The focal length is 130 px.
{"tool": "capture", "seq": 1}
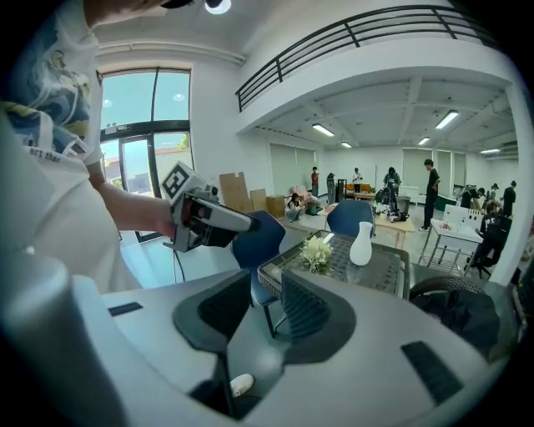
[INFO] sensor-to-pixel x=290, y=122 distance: 3.31 m
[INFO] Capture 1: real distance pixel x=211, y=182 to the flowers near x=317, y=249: 3.13 m
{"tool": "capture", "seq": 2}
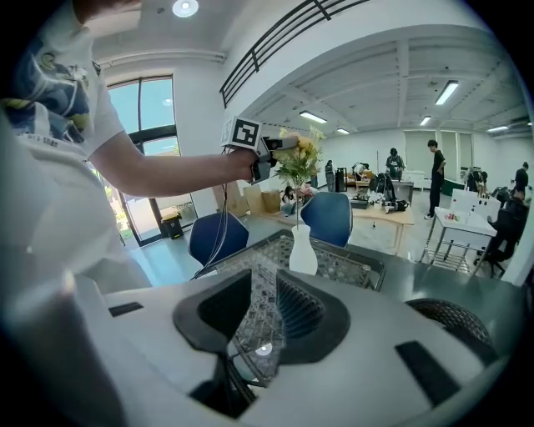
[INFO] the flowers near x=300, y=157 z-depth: 0.32 m
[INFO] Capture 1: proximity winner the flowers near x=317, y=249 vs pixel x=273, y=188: the flowers near x=317, y=249
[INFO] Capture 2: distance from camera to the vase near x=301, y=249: 0.41 m
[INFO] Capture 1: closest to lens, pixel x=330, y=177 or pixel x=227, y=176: pixel x=227, y=176
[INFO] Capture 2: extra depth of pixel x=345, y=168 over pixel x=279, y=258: 4.14 m
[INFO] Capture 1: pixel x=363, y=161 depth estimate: 5.12 m
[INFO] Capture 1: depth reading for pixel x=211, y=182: 3.05 m
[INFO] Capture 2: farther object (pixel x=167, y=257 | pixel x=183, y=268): pixel x=167, y=257
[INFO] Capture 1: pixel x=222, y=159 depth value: 3.13 m
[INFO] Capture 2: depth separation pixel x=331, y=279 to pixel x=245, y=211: 3.18 m
